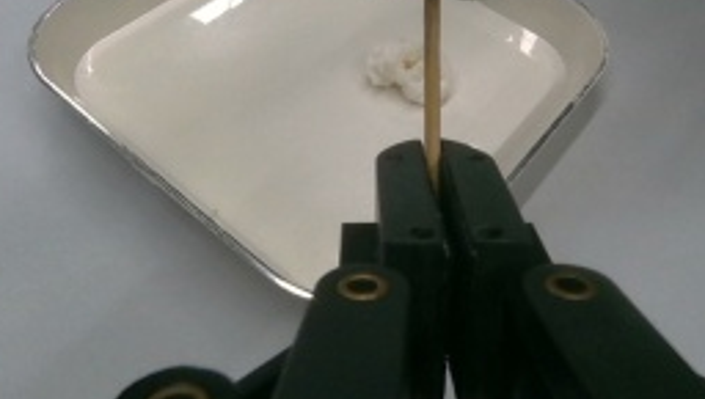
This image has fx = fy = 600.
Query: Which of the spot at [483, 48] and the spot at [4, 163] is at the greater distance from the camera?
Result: Of the pair the spot at [483, 48] and the spot at [4, 163], the one farther out is the spot at [483, 48].
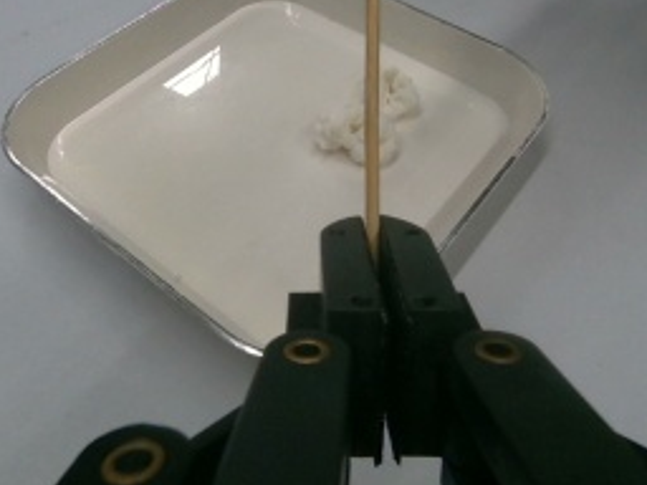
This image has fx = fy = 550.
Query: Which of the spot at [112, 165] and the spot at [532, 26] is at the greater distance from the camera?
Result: Of the pair the spot at [112, 165] and the spot at [532, 26], the one farther out is the spot at [532, 26].
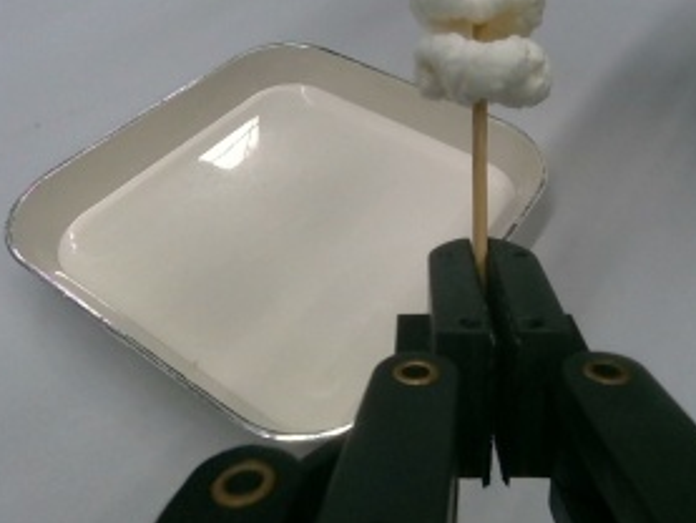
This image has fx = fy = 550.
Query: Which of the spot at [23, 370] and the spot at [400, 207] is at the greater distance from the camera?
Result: Of the pair the spot at [23, 370] and the spot at [400, 207], the one farther out is the spot at [400, 207].
